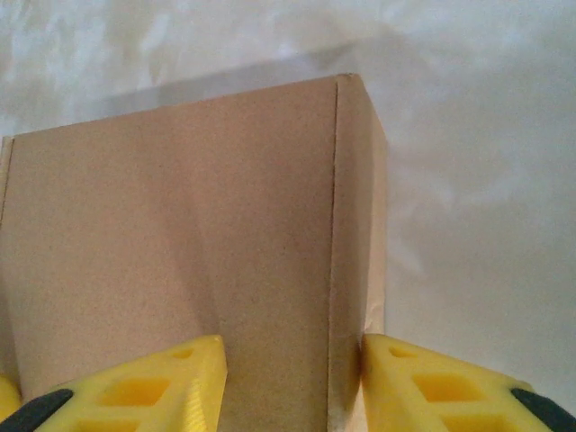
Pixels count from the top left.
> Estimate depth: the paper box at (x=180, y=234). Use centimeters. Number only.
10.5
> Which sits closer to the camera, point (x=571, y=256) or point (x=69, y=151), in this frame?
point (x=571, y=256)
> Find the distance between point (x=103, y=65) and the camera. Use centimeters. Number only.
20.7
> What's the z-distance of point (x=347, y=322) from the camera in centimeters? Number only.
8.4
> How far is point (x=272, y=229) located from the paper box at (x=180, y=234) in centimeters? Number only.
3.0
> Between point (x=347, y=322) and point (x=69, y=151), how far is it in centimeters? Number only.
11.7
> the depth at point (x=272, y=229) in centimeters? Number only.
9.3
